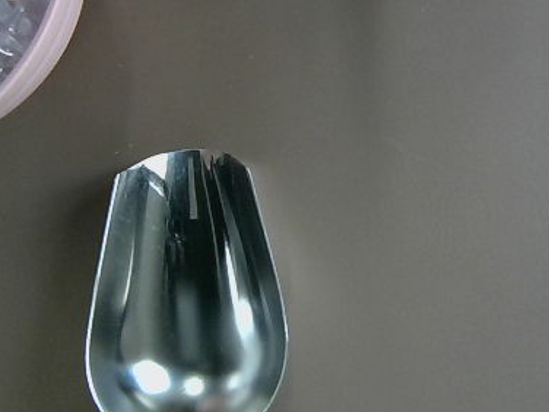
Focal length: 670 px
- what is distance of the spot at (246, 363) to the camera
In cm, please.
- 34.2 centimeters.
- Does this frame include the steel scoop?
- yes
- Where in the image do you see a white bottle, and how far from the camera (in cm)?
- I can't tell, because I don't see any white bottle.
- How far from the camera would you say the spot at (317, 56) is, in cm?
- I'd say 35.7 centimeters.
